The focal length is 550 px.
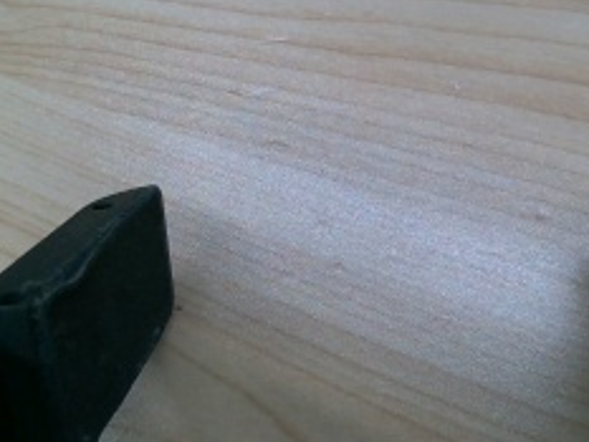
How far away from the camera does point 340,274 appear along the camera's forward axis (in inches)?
4.07

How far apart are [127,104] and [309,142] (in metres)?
0.042

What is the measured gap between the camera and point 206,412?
0.096 metres

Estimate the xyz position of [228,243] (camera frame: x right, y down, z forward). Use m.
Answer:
(-0.012, 0.004, 0.108)

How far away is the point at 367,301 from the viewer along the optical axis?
10.1cm

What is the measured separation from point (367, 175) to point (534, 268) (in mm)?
37

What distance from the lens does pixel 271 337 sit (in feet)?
0.328

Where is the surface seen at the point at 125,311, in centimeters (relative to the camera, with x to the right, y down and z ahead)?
(-2.3, 1.3, 8.1)

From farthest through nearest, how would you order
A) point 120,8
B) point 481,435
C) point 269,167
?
point 120,8
point 269,167
point 481,435

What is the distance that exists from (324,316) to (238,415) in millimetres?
22

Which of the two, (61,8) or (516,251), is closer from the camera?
(516,251)

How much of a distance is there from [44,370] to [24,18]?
10.4 centimetres

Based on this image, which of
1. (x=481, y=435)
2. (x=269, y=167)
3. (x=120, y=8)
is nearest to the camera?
(x=481, y=435)

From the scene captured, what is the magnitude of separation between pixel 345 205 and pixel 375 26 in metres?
0.047

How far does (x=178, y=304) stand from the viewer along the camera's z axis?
10.4 centimetres

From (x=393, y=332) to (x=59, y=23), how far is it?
0.349 feet

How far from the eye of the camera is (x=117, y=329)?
0.259ft

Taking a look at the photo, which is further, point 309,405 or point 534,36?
point 534,36

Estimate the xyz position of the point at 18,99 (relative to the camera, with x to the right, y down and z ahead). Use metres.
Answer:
(-0.061, -0.027, 0.127)

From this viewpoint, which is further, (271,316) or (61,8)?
(61,8)

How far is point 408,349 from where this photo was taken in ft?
0.316

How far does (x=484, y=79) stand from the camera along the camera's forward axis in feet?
0.387

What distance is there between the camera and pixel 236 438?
9.4 centimetres
